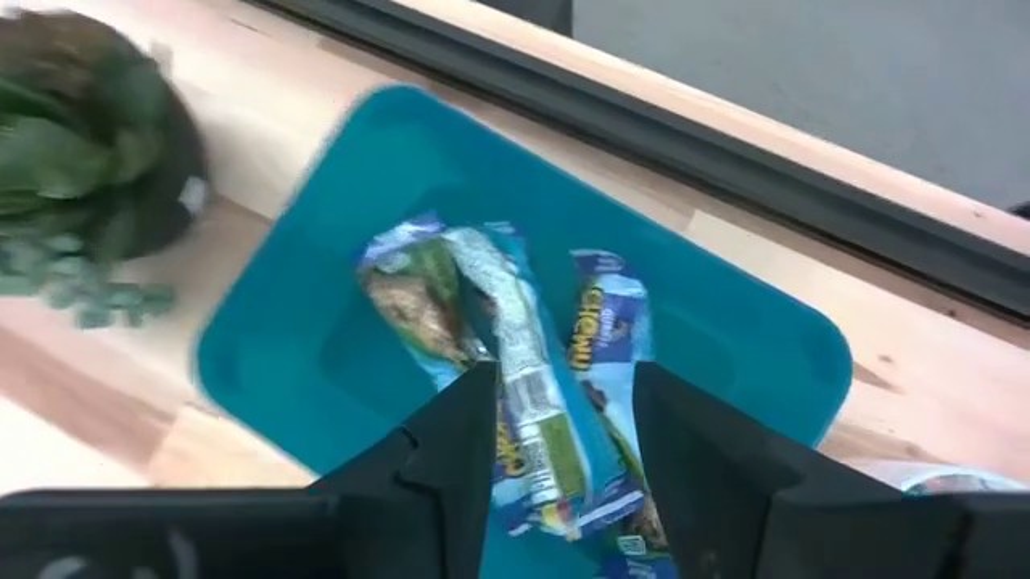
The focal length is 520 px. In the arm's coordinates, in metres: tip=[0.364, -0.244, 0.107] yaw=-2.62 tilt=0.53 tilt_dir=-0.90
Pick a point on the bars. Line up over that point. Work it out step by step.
Bars: pixel (515, 378)
Where the gripper would land: (567, 380)
Error right in the picture ≈ -0.018 m
Error up in the picture ≈ 0.000 m
Picture right, in the arm's axes = (cos(yaw), sin(yaw)) = (cos(-2.62), sin(-2.62)) = (-0.867, -0.498)
Picture up, in the arm's axes = (-sin(yaw), cos(yaw)) = (0.498, -0.867)
Move = error right × picture right + error up × picture up = -0.018 × (-0.867, -0.498) + 0.000 × (0.498, -0.867) = (0.016, 0.009) m
Target = tip + move = (0.364, -0.244) + (0.016, 0.009) = (0.380, -0.235) m
Length of the move = √(0.016² + 0.009²) = 0.018 m
Lined up to begin with (within 0.02 m)? 0.018 < 0.02, so yes
